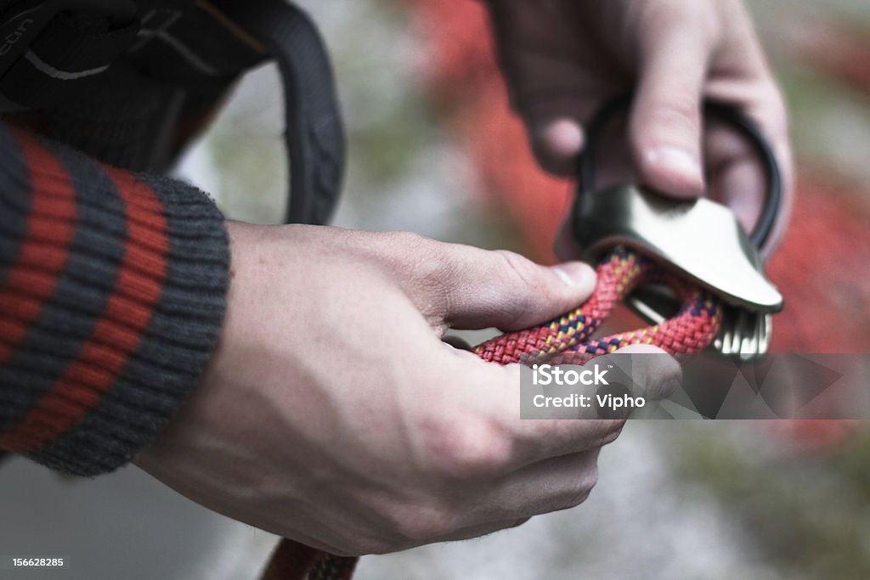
[request] Find the true width of the metal belay device at pixel (686, 241). I need it in cm. Number only.
[reply] 6
